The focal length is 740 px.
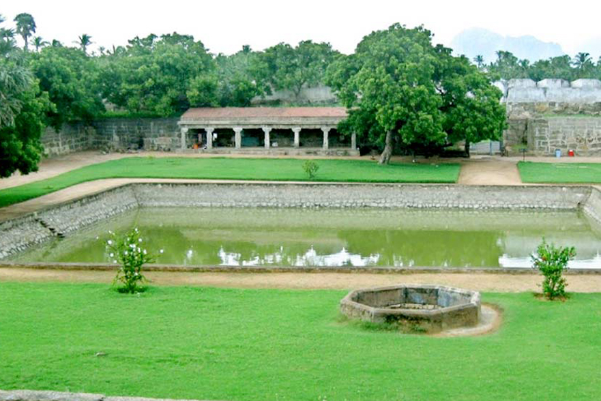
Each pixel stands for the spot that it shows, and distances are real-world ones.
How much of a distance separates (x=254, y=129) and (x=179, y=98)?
5.54m

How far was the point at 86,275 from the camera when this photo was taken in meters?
16.2

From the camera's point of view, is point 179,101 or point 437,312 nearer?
point 437,312

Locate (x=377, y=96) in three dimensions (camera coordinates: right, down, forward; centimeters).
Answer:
(382, -516, 3660)

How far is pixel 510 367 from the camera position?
9.06 m

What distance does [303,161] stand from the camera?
40468 millimetres

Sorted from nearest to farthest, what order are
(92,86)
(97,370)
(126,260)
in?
(97,370)
(126,260)
(92,86)

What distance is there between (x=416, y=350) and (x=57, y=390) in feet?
15.2

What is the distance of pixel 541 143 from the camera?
4237cm

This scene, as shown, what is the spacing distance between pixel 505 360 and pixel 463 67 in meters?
30.7

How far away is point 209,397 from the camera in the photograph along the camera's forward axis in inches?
320

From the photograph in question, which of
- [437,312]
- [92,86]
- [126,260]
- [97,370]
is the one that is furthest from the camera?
[92,86]

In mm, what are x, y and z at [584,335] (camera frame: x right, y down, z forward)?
(4141, 1961, 10659)

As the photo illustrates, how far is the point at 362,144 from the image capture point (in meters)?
44.8

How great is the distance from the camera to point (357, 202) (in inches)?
1198

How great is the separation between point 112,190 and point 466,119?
56.4ft

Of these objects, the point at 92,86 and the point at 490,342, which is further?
the point at 92,86

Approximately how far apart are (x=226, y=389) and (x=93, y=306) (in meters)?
4.99

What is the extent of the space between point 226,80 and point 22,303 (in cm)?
4025

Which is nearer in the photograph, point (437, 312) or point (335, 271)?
point (437, 312)

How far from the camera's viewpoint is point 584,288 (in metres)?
14.5

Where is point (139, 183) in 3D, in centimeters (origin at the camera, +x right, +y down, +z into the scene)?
(-693, -75, 3192)

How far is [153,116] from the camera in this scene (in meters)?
49.0
